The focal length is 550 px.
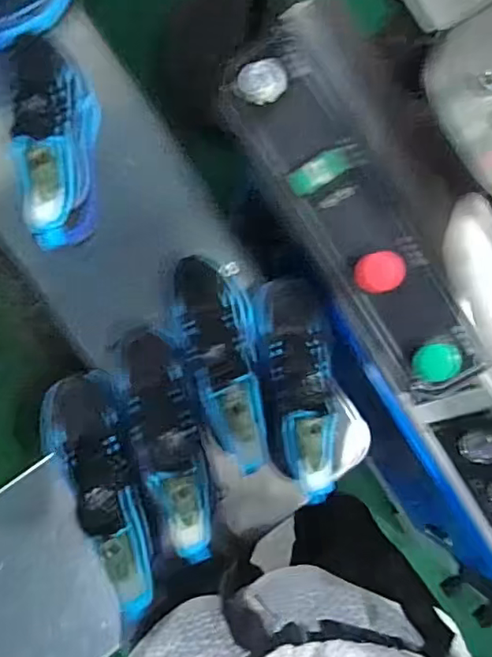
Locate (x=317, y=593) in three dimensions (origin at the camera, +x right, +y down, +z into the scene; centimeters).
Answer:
(6.9, 25.2, 53.1)

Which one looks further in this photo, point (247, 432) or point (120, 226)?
point (120, 226)

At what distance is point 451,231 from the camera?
32.5 cm

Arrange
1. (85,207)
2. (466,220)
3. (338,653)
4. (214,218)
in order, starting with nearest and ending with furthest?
(466,220), (338,653), (85,207), (214,218)

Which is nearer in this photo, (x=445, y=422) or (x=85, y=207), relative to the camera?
(x=85, y=207)

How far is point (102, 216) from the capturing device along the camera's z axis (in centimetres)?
70.5

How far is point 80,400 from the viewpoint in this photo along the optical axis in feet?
2.103

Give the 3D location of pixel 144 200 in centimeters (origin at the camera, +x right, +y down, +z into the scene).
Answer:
(-12.9, -16.5, 71.4)

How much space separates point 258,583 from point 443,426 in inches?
14.38

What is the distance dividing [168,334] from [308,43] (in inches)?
13.68

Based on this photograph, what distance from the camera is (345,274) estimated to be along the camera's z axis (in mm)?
586

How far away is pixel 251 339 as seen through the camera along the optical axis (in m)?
0.655

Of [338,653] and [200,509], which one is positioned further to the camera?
[200,509]

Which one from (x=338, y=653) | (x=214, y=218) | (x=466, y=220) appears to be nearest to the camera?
(x=466, y=220)

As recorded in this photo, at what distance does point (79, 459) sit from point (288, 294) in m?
0.311

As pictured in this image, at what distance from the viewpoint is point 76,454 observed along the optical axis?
2.048 feet

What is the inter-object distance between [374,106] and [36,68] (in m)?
0.387

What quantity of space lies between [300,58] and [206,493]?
1.536 ft

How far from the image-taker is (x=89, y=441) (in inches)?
24.77

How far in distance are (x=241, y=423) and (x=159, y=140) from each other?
37.2 centimetres

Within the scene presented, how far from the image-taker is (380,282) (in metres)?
0.557

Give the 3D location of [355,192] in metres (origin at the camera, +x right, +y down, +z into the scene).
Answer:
(0.116, -0.144, 0.577)

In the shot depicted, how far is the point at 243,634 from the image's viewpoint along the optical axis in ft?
1.575
